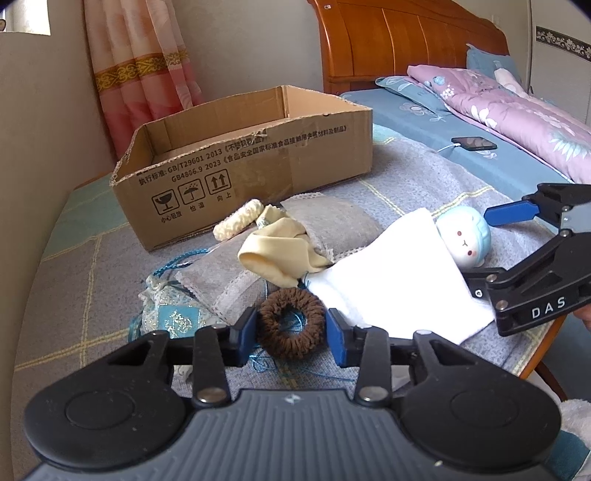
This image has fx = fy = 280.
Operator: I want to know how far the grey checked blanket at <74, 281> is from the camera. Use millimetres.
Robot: Roughly 217 mm.
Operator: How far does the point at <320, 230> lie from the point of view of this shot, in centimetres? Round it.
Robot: Close to 20 cm.
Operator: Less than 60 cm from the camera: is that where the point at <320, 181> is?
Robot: Yes.
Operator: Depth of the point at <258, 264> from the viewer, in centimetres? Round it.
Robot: Depth: 17 cm.
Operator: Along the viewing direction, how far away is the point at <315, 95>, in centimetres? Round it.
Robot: I'd say 33 cm.
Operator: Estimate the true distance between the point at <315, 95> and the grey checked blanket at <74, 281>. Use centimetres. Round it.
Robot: It comes to 37 cm.
